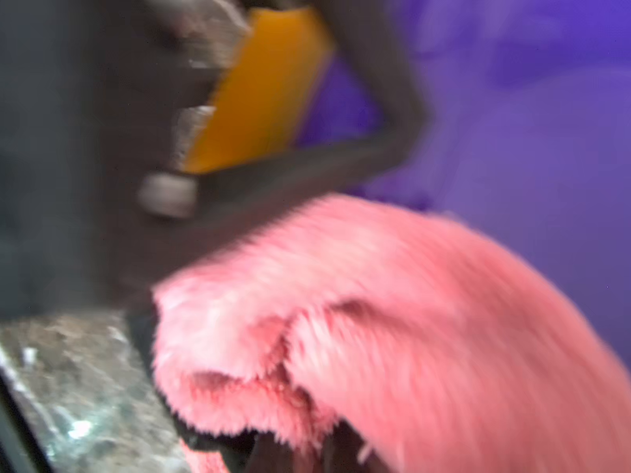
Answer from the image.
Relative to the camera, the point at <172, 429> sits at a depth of 12.5cm.
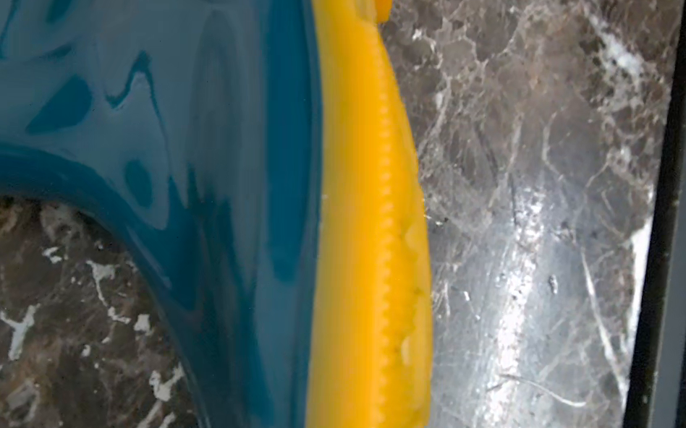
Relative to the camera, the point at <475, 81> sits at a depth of 17.4cm.
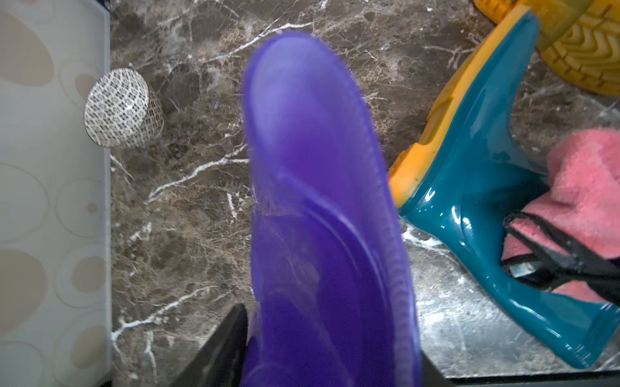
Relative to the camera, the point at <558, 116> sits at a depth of 27.6cm.
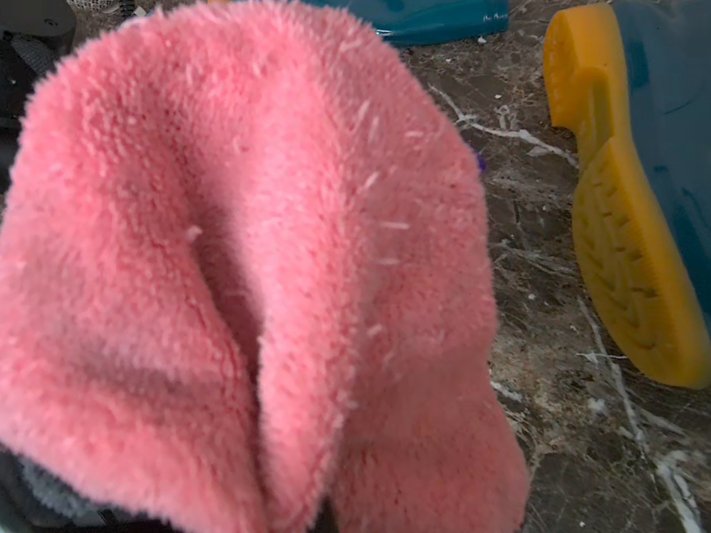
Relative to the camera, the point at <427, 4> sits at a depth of 39.4cm.
